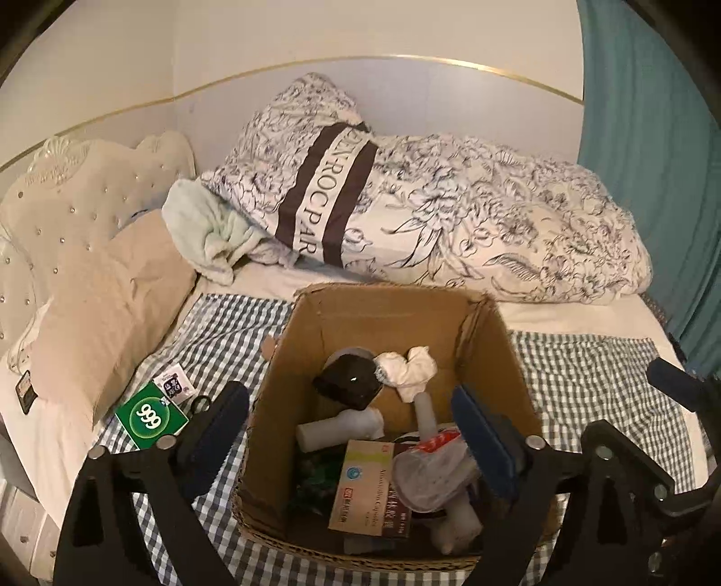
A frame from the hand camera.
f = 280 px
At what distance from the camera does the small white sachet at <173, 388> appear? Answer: 35.9 cm.
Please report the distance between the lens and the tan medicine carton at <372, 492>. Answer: 22.0 cm.
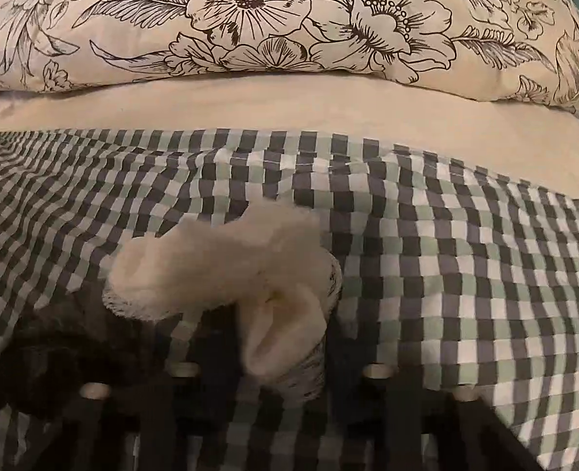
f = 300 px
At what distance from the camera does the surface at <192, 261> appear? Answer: 8.8 cm.
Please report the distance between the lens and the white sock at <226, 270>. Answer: 9.0 cm.
